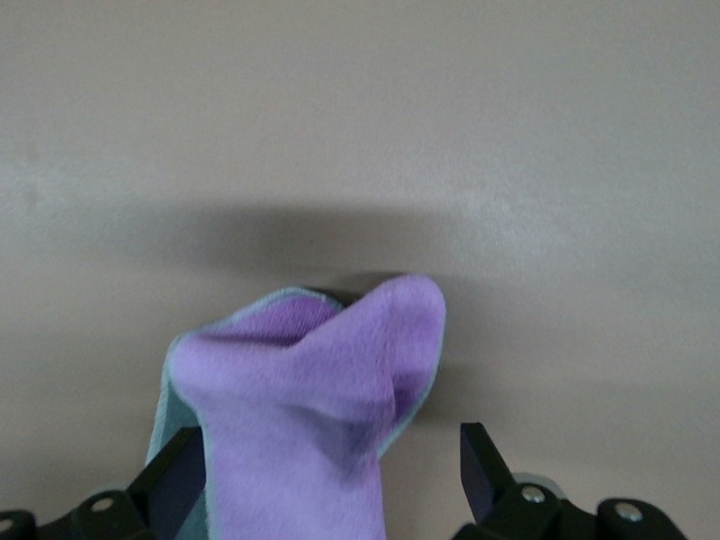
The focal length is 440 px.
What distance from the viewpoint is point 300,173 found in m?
0.205

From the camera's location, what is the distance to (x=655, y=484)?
205mm

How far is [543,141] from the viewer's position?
194mm

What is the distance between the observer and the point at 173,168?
0.210 m

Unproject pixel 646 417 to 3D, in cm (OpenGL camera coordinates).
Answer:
(13.3, -6.9, -20.3)

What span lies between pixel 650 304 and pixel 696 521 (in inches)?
4.23

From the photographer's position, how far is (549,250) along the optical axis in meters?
0.199

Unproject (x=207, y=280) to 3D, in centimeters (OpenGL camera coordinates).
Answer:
(-7.7, -0.4, -21.4)

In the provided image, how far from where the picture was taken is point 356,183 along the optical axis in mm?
203

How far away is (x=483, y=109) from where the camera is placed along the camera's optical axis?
0.195 m

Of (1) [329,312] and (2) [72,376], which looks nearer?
(1) [329,312]

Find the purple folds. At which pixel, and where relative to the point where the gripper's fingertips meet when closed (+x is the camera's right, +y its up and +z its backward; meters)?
(305,416), offset (-0.015, -0.005, -0.029)

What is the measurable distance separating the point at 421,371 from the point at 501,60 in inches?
5.67

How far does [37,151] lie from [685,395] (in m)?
0.334

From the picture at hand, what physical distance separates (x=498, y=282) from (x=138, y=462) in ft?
0.682

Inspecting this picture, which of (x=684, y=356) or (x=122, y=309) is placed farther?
(x=122, y=309)

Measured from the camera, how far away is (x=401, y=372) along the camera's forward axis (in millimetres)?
193
